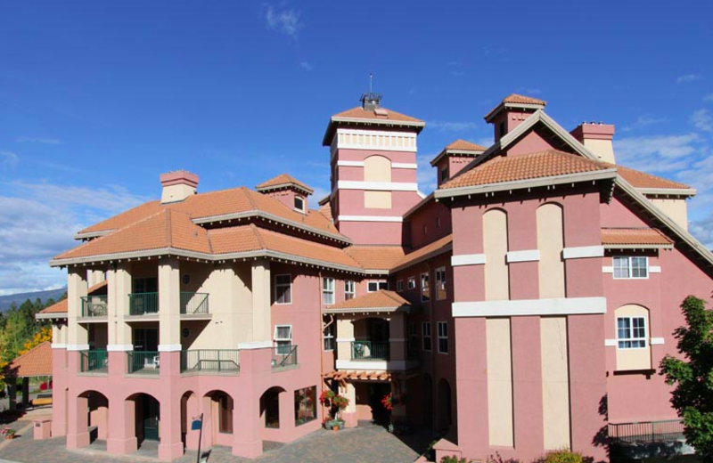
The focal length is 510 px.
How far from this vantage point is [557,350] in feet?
52.2

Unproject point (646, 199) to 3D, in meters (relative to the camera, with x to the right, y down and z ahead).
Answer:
(12.13, -1.32, 21.45)

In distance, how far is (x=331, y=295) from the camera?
92.1ft

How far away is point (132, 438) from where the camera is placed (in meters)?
21.9

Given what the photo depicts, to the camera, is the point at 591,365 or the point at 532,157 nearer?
the point at 591,365

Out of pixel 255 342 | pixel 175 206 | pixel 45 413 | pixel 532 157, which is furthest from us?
pixel 45 413

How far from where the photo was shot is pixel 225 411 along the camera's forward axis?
23359 mm

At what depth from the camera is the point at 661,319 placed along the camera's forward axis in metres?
21.2

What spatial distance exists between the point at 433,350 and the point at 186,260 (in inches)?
469

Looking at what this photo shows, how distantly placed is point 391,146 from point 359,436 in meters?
17.9

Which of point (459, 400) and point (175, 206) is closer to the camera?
point (459, 400)

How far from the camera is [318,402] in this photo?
25828mm

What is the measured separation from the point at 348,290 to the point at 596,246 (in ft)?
53.5

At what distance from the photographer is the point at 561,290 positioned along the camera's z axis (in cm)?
1605

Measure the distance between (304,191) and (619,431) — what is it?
779 inches

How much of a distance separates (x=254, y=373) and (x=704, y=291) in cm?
1946

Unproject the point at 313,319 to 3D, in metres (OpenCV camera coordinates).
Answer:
(-2.21, 4.49, 26.23)

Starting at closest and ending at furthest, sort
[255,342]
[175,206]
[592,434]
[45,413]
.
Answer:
[592,434], [255,342], [175,206], [45,413]

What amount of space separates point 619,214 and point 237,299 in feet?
56.5

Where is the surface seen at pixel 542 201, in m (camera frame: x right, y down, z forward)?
(5.98, -0.96, 16.52)

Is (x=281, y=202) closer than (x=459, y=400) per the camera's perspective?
No

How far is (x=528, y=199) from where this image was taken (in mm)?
16625

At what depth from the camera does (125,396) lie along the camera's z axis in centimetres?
2158
